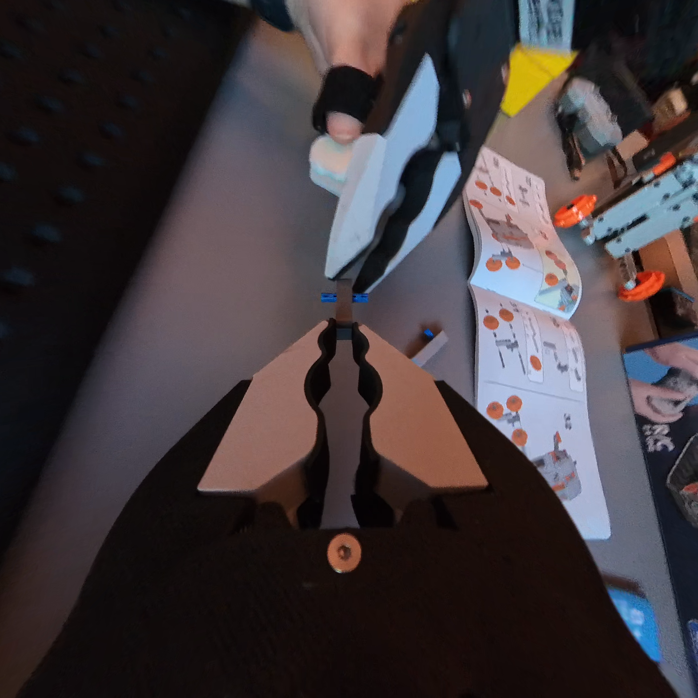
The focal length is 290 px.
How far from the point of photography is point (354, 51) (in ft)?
0.493

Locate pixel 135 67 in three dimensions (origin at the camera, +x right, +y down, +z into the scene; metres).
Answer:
(-0.114, -0.151, 0.157)

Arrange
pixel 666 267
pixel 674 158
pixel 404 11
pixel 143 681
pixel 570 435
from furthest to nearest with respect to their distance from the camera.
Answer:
1. pixel 666 267
2. pixel 674 158
3. pixel 570 435
4. pixel 404 11
5. pixel 143 681

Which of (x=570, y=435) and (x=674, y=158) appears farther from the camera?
(x=674, y=158)

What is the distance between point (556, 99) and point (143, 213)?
1.966ft

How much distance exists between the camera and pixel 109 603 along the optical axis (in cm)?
4.8

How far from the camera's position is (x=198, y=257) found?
162mm

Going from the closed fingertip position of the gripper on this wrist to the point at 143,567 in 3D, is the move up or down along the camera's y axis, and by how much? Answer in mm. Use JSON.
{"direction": "down", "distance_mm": 52}

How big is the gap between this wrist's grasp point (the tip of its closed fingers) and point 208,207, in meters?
0.109

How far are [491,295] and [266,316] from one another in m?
0.187

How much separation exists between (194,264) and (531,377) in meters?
0.252

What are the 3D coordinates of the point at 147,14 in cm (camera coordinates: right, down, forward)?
(-11.7, -19.3, 16.9)

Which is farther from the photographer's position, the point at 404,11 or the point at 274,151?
the point at 274,151

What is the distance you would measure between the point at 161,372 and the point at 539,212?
1.261 ft

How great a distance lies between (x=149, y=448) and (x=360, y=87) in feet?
0.658

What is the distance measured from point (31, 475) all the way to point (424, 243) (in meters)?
0.257

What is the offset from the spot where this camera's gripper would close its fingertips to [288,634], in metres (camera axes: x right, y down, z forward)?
(-0.007, 0.054, -0.112)

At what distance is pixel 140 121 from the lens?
150 millimetres

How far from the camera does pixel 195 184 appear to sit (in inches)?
6.83

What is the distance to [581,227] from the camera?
0.318 metres

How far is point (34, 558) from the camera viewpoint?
0.107 meters

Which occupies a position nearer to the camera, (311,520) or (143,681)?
(143,681)

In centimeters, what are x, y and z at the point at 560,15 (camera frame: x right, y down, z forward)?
(9.6, -15.2, 13.3)

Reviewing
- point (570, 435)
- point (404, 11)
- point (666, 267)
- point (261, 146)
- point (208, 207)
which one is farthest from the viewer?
point (666, 267)

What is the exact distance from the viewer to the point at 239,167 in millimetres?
188

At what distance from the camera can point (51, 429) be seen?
0.114 metres

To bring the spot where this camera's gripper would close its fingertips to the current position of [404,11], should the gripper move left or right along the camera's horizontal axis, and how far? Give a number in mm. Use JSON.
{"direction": "right", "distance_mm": 25}
